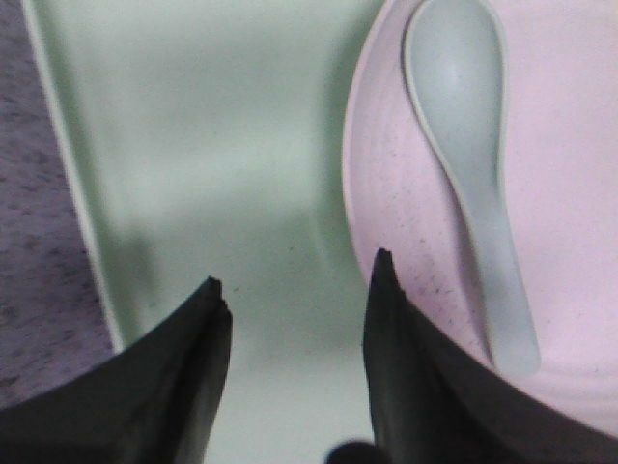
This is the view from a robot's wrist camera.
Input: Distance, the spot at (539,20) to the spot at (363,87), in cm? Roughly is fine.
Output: Just about 8 centimetres.
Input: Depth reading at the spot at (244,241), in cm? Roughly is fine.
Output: Maybe 18 centimetres.
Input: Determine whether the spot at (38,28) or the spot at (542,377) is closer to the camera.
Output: The spot at (38,28) is closest.
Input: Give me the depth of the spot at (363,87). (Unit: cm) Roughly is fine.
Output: It's about 18 centimetres away.
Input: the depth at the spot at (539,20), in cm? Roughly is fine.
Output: 20 centimetres, roughly.
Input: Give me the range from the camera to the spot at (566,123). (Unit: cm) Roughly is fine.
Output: The camera is 20 centimetres from the spot at (566,123).
